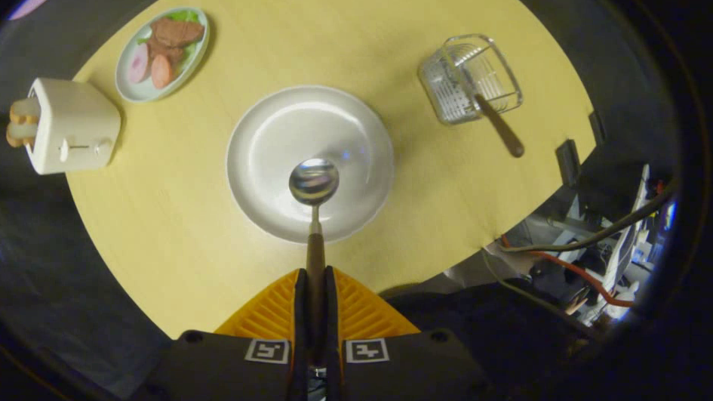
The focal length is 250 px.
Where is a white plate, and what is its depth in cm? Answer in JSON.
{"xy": [278, 126], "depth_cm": 30.9}
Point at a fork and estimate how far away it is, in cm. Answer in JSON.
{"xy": [500, 125], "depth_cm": 17.6}
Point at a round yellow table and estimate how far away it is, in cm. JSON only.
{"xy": [376, 28], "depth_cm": 29.7}
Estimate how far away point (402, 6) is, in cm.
28.7
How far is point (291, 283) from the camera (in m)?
0.12
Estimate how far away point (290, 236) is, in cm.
30.1
